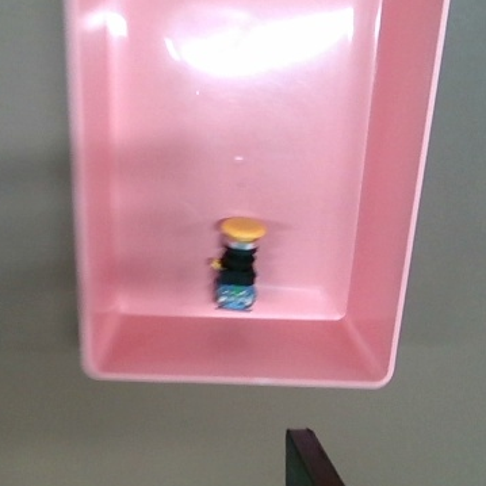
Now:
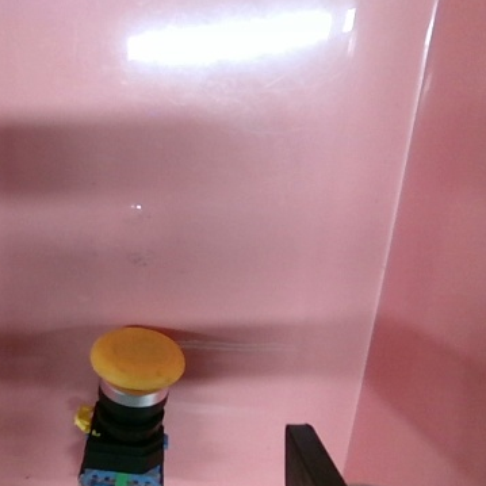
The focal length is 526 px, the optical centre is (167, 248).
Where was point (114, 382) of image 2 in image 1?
[232, 239]
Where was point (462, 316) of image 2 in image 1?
[387, 187]
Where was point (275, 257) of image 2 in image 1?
[306, 177]
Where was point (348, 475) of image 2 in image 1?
[353, 290]
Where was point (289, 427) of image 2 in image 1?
on the gripper
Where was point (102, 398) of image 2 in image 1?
[227, 251]
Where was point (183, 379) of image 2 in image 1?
[264, 245]
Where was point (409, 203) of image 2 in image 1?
[368, 144]
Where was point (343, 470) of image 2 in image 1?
[350, 289]
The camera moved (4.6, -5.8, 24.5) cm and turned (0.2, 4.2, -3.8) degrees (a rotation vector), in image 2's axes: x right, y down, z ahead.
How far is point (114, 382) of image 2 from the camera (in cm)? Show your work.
Match in image 1: (232, 239)
Lens distortion: small
With the camera's turn undone = (232, 239) rotated by (-0.2, -4.2, 3.8) degrees = (194, 244)
Shift in y = 244 − 382 = -138 px
Pixels from centre = 244 − 248 = -4 px
Depth = (focal length × move down − pixels from centre × move ahead) / shift = (526 × (-5.8) − (-4) × 24.5) / (-138) = (-3050.8 − (-98)) / (-138) = -2952.8 / (-138) = 21.4 cm
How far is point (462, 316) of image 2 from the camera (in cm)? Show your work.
Match in image 1: (387, 187)
Lens distortion: small
With the camera's turn undone = (387, 187) rotated by (-0.2, -4.2, 3.8) degrees = (346, 204)
Shift in x = 346 − 462 = -116 px
Pixels from centre = 346 − 167 = 179 px
Depth = (focal length × move right − pixels from centre × move ahead) / shift = (526 × 4.6 − 179 × 24.5) / (-116) = (2419.6 − 4385.5) / (-116) = -1965.9 / (-116) = 16.9 cm
